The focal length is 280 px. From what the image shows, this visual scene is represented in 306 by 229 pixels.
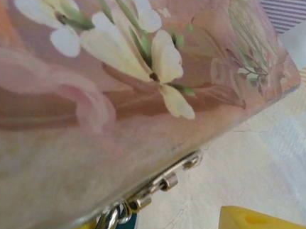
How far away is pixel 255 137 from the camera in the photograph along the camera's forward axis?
11.19 inches

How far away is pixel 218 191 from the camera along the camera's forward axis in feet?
0.66

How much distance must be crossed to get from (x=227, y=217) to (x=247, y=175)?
170mm

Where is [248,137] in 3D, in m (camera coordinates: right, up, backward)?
(0.093, -0.023, -0.270)

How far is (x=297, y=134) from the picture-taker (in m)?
0.38

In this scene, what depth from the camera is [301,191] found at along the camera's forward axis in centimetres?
31.0

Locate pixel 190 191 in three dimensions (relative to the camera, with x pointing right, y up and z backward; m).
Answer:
(0.024, -0.049, -0.179)

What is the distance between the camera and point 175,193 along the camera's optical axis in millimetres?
169

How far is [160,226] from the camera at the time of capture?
0.15 meters

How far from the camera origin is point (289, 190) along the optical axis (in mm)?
288

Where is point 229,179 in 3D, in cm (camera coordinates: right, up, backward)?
(5.9, -5.1, -21.6)

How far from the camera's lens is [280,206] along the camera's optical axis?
25.9 centimetres

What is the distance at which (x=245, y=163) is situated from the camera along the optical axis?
0.24 meters
